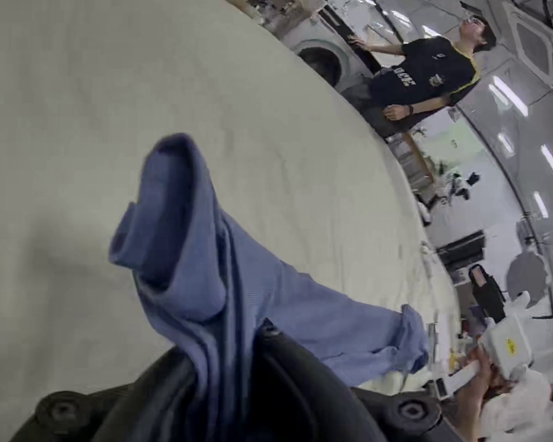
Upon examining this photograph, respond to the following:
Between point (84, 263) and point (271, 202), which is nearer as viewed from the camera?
point (84, 263)

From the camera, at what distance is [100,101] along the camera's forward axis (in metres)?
0.16

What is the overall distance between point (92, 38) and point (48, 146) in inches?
6.68

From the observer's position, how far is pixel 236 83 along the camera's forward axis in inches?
13.77

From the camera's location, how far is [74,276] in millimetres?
114

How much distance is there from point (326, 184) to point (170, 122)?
0.31m

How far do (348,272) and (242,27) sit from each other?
68.5cm

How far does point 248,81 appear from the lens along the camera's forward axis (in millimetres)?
385

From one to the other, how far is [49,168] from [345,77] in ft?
5.58

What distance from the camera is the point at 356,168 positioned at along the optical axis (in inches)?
24.80

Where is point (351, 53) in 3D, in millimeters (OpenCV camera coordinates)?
(521, -1036, 1217)

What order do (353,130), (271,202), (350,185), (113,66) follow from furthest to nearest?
(353,130)
(350,185)
(271,202)
(113,66)

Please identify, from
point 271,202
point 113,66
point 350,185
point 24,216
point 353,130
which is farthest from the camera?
point 353,130

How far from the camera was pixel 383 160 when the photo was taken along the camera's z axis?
1.00m

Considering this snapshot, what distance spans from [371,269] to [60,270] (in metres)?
0.50

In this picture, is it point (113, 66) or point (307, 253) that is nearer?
point (113, 66)

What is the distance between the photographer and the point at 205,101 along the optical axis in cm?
27.2

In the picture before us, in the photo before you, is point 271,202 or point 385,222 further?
point 385,222

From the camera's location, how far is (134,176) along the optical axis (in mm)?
170

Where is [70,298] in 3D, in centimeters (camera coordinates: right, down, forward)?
(-12.9, 5.3, 10.8)

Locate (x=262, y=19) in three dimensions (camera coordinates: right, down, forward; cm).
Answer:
(-3.1, -142.7, 128.5)

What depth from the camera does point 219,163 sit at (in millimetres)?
252

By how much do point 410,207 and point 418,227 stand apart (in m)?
0.11
